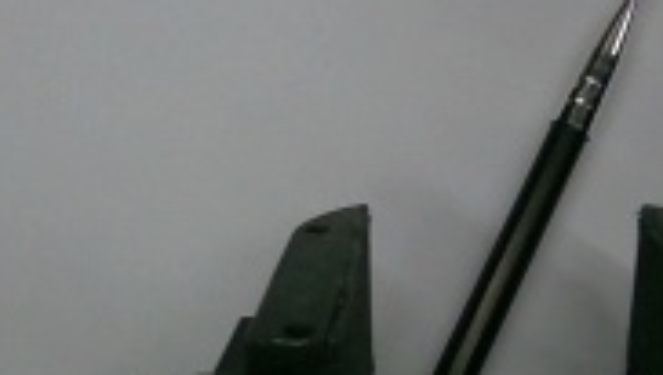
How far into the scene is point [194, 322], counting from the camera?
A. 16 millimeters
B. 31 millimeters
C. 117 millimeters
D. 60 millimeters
C.

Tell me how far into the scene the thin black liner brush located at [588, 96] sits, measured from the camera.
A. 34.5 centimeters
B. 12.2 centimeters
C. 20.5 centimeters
B.

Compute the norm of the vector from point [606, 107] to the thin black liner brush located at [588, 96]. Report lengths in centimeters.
0.4 centimeters.

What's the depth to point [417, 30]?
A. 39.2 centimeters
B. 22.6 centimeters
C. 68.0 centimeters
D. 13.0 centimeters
D.

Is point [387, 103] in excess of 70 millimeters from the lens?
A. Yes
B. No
A.

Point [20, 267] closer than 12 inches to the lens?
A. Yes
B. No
A.

